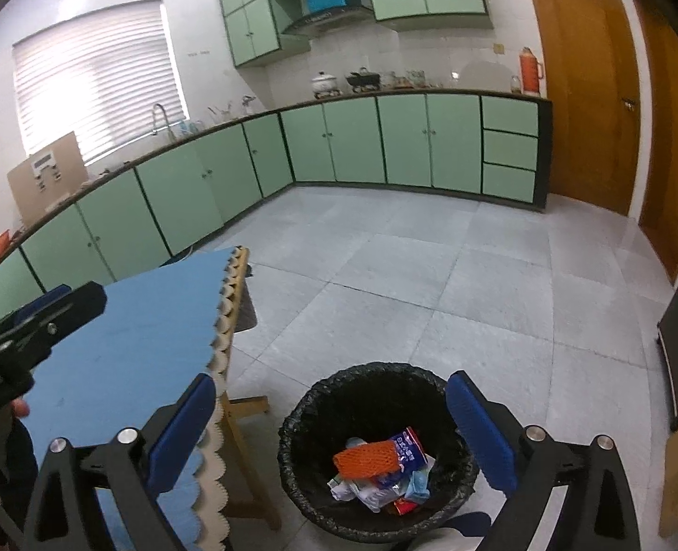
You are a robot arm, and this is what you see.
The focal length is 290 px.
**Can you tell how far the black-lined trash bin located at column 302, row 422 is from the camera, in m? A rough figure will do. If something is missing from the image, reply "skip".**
around 0.46 meters

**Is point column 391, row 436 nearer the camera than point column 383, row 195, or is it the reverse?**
point column 391, row 436

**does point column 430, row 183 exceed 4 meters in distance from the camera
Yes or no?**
no

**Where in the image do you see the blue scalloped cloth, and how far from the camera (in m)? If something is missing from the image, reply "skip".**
column 143, row 329, 0.41 meters

